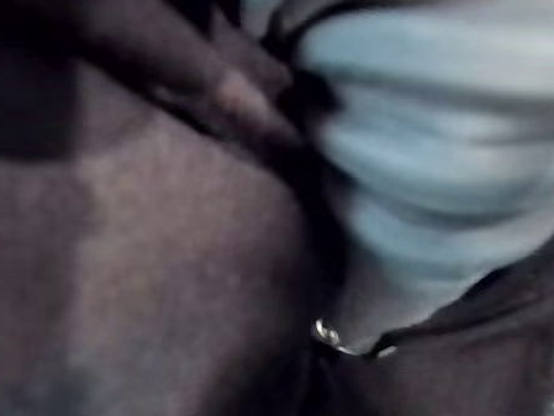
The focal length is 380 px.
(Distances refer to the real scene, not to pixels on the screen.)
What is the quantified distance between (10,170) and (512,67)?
2.94 inches

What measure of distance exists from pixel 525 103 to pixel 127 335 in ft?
0.24

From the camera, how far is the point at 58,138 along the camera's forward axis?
66 millimetres

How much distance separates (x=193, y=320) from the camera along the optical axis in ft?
0.25

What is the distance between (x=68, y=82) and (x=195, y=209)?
0.03 metres

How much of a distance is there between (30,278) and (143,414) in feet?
0.11

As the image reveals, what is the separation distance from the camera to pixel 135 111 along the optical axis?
7.2 centimetres

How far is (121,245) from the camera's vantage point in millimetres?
70

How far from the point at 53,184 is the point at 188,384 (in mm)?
46

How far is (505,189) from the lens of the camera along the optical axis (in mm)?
67

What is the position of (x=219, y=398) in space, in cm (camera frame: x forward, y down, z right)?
(7.8, 4.1, -1.2)

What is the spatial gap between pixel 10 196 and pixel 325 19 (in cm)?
5.6

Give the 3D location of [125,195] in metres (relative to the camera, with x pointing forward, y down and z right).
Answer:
(0.071, -0.002, -0.028)

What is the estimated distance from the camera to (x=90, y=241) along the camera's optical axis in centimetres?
6.8

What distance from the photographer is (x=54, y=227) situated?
64 mm

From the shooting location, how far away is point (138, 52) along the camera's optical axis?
0.07 meters

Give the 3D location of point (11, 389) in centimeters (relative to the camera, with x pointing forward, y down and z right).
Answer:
(6.0, 3.1, -4.5)

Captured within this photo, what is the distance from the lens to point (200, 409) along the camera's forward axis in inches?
3.02
